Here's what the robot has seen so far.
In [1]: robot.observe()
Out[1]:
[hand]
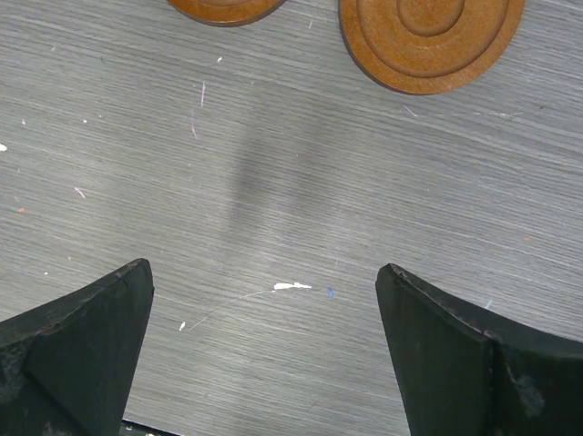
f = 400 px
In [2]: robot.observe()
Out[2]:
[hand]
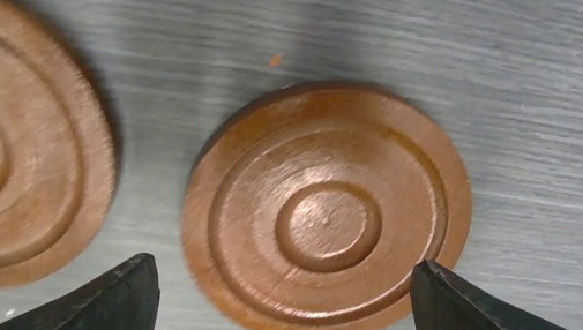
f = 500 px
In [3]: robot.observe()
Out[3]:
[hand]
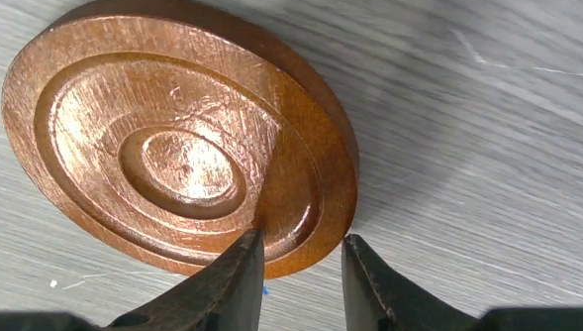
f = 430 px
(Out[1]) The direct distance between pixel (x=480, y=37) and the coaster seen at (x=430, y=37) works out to 1.2 inches.
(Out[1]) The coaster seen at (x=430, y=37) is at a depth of 9.8 inches.
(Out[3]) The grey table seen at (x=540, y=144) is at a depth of 4.6 inches.
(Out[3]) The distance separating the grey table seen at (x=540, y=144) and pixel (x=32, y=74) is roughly 5.5 inches.
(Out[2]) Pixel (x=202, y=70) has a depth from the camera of 6.7 inches.
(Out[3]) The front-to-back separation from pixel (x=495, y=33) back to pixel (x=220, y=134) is 0.9 inches.
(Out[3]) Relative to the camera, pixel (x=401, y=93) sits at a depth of 4.5 inches.
